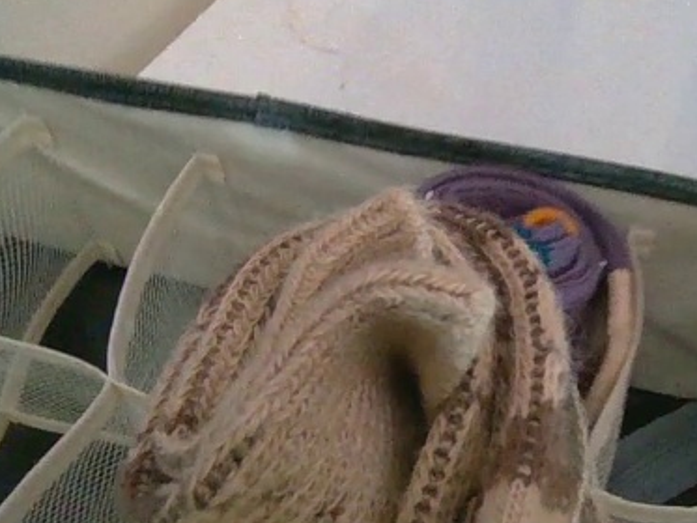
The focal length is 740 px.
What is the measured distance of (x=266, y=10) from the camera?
41.2cm

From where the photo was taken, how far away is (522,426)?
0.201 feet

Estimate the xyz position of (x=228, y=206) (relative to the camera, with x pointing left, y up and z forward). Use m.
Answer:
(0.037, 0.017, 0.240)

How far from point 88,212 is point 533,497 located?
0.24 m

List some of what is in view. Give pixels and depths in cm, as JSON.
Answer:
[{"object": "rolled purple sock", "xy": [561, 232], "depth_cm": 18.2}, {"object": "bunched brown-cream sock", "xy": [361, 413], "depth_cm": 6.9}]

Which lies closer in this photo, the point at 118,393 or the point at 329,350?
the point at 329,350

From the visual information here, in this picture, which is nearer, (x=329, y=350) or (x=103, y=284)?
(x=329, y=350)

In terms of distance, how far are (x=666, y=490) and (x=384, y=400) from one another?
19.8 centimetres

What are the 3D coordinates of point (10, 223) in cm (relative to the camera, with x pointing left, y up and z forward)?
(11.9, 1.3, 27.8)

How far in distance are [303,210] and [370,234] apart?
158 millimetres

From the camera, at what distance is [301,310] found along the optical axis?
0.228 ft

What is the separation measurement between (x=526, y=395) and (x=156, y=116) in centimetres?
18.6

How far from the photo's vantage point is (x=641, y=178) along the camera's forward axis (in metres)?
0.19

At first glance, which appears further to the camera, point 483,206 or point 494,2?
point 494,2

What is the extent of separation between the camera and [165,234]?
0.22 metres

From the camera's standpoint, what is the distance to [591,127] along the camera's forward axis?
1.121 ft

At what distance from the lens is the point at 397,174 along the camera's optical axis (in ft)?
0.69

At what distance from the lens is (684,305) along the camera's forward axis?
212mm
